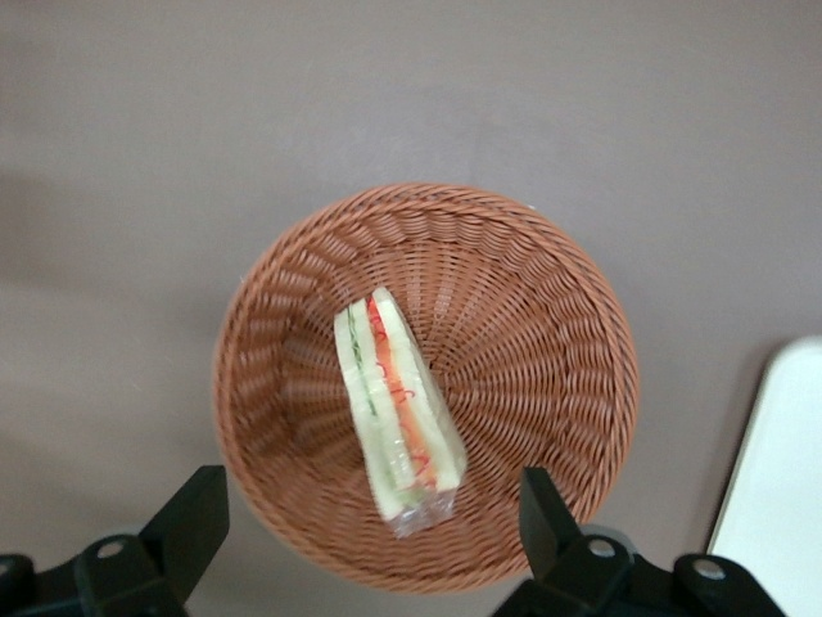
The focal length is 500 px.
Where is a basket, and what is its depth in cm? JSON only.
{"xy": [565, 310], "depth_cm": 35.6}
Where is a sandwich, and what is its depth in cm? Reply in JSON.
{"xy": [398, 415], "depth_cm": 29.4}
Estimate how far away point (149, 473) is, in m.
0.41
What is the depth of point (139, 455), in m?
0.40
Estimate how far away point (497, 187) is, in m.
0.37
